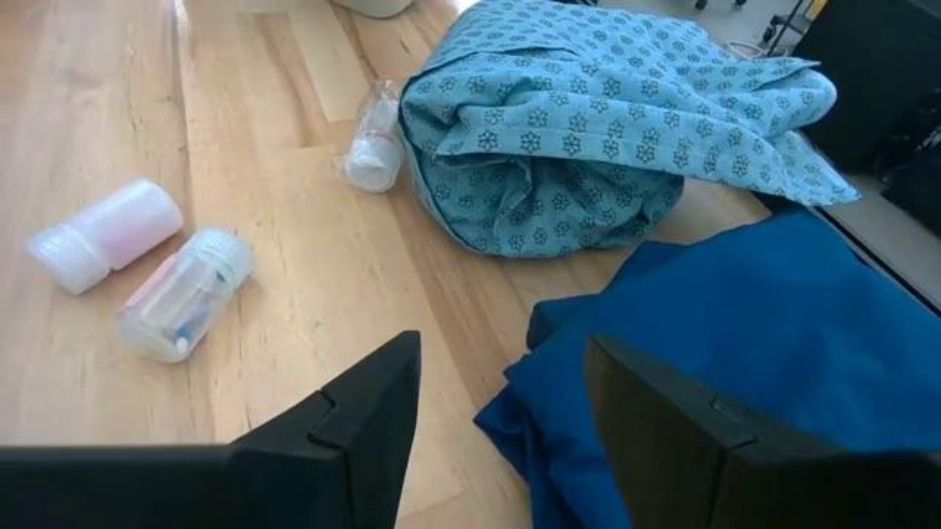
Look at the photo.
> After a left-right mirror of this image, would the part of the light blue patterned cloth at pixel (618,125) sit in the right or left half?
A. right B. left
B.
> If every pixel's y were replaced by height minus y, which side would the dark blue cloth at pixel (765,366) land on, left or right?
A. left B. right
B.
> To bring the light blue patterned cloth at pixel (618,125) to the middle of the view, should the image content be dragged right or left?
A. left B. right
A.
